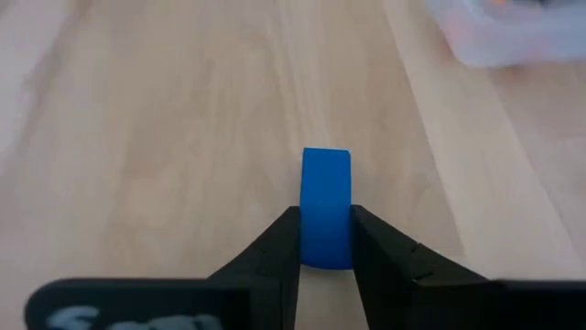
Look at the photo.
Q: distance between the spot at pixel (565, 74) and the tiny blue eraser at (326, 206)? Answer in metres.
0.168 metres
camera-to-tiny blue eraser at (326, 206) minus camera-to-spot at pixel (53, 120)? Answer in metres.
-0.031 metres
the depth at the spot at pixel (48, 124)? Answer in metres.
0.139 metres
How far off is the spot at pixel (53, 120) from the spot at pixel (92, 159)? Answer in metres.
0.033 metres
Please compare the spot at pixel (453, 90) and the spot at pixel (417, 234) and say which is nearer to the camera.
The spot at pixel (417, 234)
